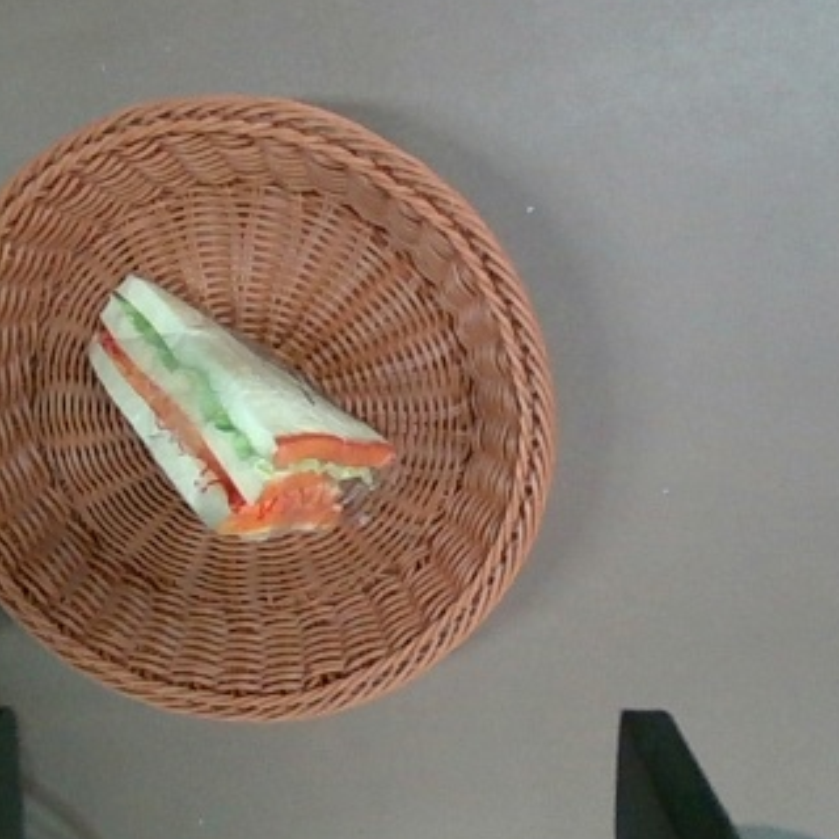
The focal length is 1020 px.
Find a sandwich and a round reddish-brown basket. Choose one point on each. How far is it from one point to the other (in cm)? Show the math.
Sandwich: pixel (232, 439), depth ≈ 40.1 cm
Round reddish-brown basket: pixel (1, 544), depth ≈ 49.4 cm
Difference in the image plane ≈ 13.9 cm
Depth difference = 49.4 − 40.1 = 9.3 cm
Total distance = √(difference in the image plane² + depth difference²) = √(13.9² + 9.3²) = 16.7 cm
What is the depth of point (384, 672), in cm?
48.5
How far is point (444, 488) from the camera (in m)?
0.50
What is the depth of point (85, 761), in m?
0.57
